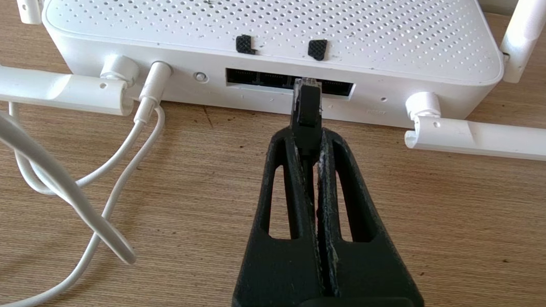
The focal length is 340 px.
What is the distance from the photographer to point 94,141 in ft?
0.48

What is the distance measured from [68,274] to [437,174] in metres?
0.15

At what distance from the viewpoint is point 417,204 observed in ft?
0.47

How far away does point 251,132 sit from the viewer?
0.514 ft

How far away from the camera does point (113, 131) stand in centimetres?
15.1

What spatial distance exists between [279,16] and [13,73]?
0.11 metres

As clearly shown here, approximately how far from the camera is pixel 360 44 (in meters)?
0.14

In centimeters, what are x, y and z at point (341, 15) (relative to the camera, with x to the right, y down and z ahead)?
(3.1, -6.1, 15.0)

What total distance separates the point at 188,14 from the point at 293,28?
0.04 m

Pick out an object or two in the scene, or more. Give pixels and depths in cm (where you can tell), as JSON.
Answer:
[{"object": "ethernet cable", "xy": [306, 110]}, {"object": "router", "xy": [277, 14], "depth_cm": 14.6}]

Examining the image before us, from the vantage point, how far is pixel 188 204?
135mm

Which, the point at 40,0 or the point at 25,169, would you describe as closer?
the point at 25,169

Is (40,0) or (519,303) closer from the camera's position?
(519,303)

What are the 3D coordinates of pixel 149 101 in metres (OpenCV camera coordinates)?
(-0.046, -0.020, 0.127)

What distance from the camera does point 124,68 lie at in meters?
0.14

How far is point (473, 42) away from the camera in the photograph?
0.491 ft

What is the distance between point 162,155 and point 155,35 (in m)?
0.05

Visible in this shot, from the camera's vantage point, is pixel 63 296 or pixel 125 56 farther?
pixel 125 56
